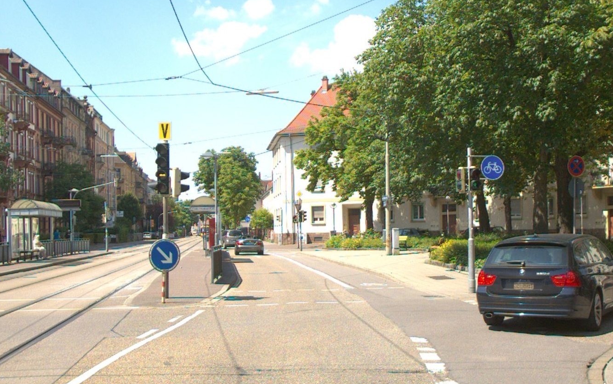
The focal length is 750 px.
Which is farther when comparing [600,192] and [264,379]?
[600,192]

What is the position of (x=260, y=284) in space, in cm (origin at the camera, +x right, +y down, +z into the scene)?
(-139, 266, 2239)

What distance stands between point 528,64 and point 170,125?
1099cm

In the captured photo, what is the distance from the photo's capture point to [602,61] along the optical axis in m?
22.0

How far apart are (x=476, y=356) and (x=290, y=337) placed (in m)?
2.77

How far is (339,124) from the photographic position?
205ft

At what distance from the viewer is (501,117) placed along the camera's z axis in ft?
73.0

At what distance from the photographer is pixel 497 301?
10.9 m

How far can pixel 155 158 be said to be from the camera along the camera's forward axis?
1603 cm

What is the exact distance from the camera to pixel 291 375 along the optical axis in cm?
800

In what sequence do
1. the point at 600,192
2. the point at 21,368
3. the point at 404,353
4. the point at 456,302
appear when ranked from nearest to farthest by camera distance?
1. the point at 21,368
2. the point at 404,353
3. the point at 456,302
4. the point at 600,192

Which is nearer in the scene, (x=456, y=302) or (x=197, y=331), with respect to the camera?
(x=197, y=331)

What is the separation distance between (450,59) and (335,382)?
17242mm

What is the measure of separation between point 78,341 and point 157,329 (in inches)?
60.0

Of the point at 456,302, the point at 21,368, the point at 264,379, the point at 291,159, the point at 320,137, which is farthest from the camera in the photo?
the point at 291,159

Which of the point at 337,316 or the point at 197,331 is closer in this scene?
the point at 197,331

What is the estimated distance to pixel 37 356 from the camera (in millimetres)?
9147

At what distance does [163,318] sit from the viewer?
44.0 ft

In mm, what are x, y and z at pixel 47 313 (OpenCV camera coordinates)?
(-5000, 2228, 14303)

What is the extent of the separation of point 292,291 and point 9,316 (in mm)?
7757

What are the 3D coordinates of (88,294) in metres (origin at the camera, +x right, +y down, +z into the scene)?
(-5.46, 2.45, 18.61)

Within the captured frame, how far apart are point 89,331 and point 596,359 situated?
7.38 m

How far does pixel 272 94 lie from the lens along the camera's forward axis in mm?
38734
